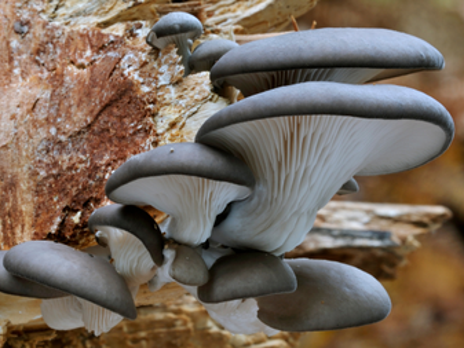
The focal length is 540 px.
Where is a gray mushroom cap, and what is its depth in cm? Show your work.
Pixel: (347, 107)
Opposite edges: (215, 113), (452, 127)
Apparent span = √((452 - 215)² + (127 - 113)²) = 237 px
Real span ≈ 8.3 cm
Distance = focal length × real span / apparent span = 540 × 8.3 / 237 = 18.9 cm
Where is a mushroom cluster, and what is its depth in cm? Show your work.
Pixel: (248, 186)
Opposite edges: (50, 322), (442, 58)
Apparent span = √((442 - 50)² + (322 - 58)²) = 473 px
Real span ≈ 19.9 cm
Distance = focal length × real span / apparent span = 540 × 19.9 / 473 = 22.7 cm
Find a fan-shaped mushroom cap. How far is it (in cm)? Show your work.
Pixel: (317, 151)
Opposite edges: (212, 234), (435, 102)
Apparent span = √((435 - 212)² + (234 - 102)²) = 259 px
Real span ≈ 10.7 cm
Distance = focal length × real span / apparent span = 540 × 10.7 / 259 = 22.3 cm
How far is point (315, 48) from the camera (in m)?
0.199
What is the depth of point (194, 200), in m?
0.229
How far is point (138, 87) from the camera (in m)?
0.286
